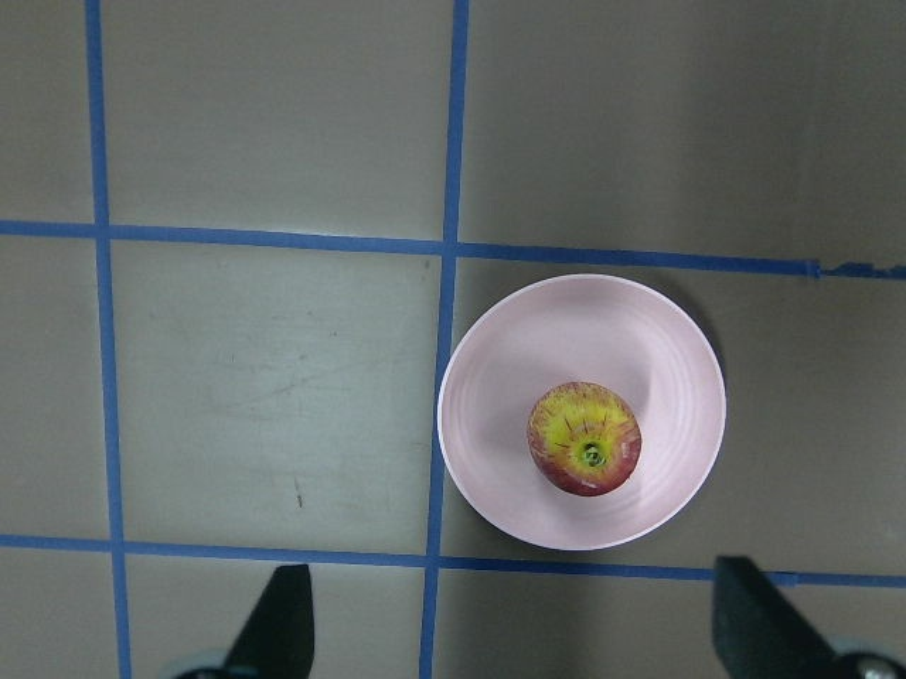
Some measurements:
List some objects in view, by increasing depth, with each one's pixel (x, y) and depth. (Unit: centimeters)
red apple: [583, 437], 40.9 cm
pink plate: [623, 335], 46.5 cm

